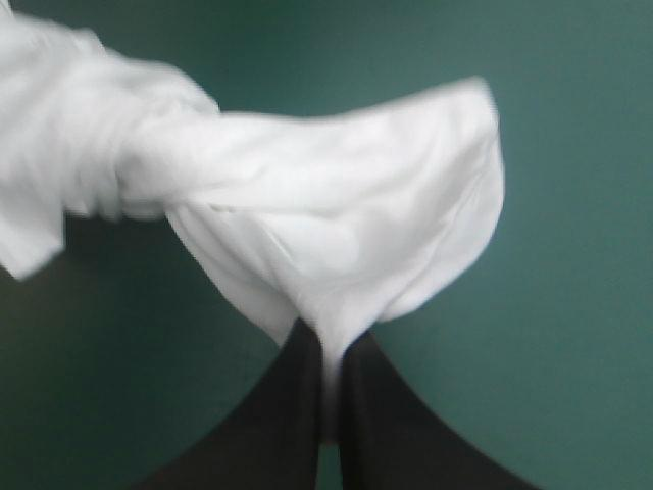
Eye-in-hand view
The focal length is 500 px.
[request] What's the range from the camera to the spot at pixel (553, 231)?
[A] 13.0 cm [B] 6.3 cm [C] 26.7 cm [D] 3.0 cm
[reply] C
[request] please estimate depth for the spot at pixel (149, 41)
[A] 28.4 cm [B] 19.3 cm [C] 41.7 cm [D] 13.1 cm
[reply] A
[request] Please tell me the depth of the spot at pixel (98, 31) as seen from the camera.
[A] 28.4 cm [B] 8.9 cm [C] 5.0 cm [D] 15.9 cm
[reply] A
